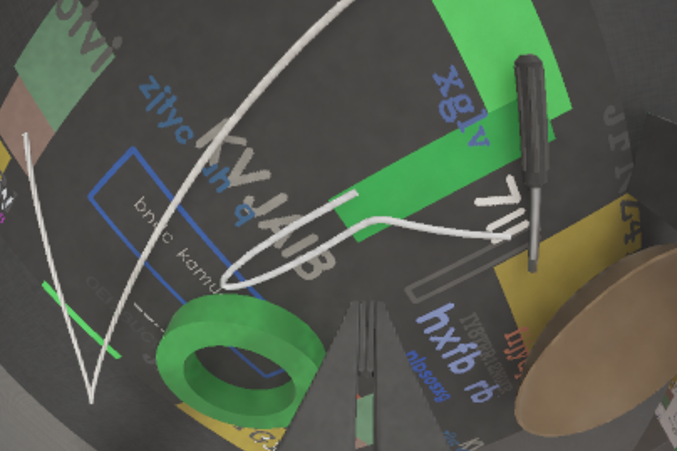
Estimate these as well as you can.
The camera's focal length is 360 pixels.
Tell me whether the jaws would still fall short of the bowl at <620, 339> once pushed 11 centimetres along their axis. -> no
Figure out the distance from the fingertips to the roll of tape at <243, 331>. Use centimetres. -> approx. 8.1 centimetres
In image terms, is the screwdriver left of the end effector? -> no
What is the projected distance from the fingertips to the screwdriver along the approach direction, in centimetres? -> approx. 4.9 centimetres
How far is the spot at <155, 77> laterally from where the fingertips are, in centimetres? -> 10.0 centimetres to the left
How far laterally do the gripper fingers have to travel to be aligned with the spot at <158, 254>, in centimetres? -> 12.2 centimetres to the left
